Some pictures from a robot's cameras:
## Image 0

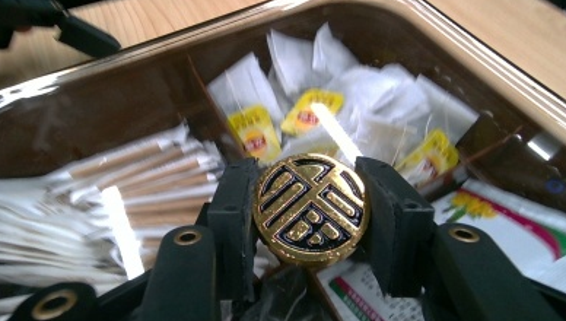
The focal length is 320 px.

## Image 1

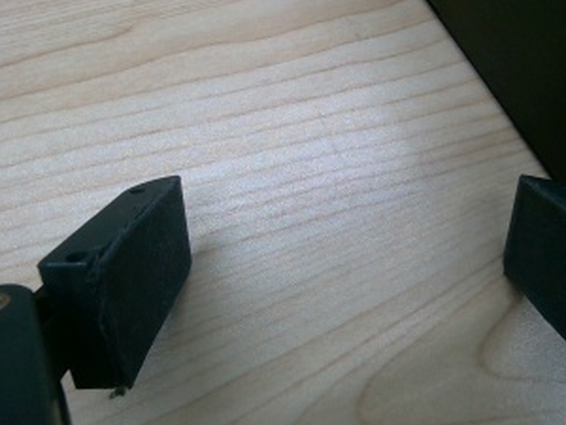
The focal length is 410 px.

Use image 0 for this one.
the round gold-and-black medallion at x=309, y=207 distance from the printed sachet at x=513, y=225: 4.4 inches
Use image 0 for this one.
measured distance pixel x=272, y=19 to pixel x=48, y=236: 6.2 inches
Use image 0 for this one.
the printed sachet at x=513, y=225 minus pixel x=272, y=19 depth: -1.8 inches
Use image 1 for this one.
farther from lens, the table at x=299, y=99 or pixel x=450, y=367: the table at x=299, y=99
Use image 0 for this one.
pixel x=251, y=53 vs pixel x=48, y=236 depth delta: 2.4 inches
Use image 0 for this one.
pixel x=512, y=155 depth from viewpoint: 6.2 inches
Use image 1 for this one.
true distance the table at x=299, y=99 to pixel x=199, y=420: 3.4 inches
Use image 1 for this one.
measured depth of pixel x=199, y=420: 3.5 inches
